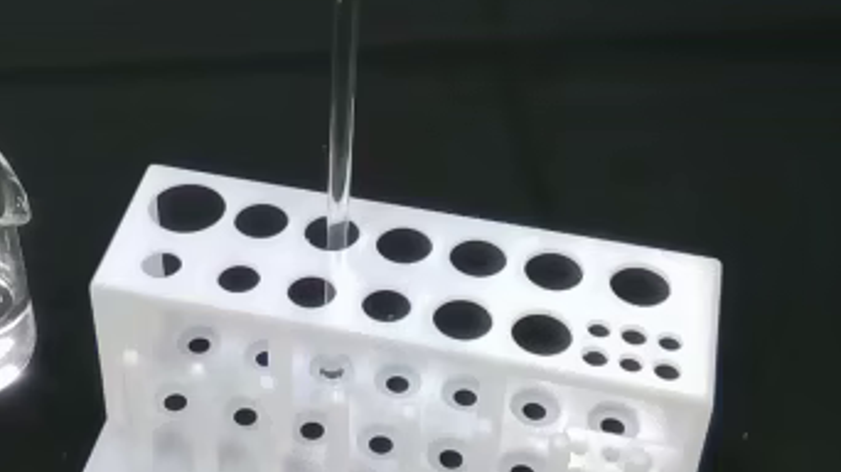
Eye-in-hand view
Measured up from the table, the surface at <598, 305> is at 89 millimetres.
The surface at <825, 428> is 0 millimetres above the table.
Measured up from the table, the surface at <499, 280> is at 89 millimetres.
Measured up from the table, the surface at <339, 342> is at 81 millimetres.
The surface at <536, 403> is 58 millimetres above the table.
